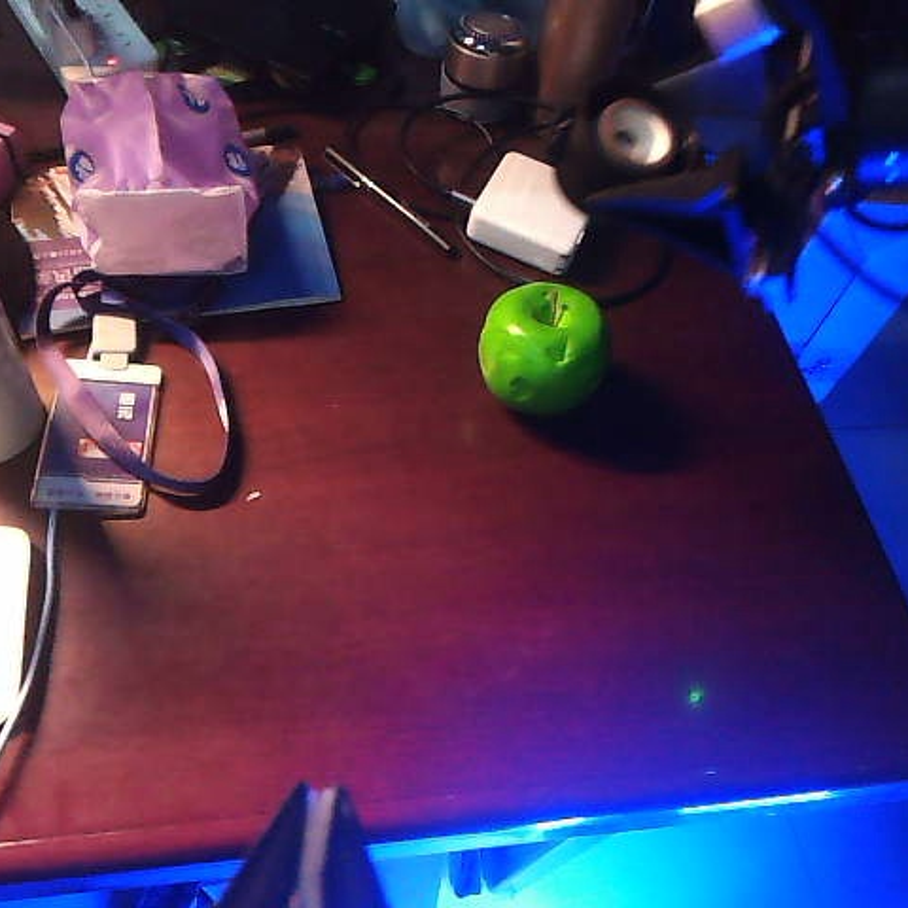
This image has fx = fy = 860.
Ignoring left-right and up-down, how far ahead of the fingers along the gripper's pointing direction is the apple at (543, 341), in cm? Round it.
41 centimeters in the pointing direction.
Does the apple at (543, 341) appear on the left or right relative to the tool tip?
Right, that's it.
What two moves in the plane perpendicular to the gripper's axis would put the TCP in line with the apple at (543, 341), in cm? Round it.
Go 9 centimeters right and 10 centimeters down.
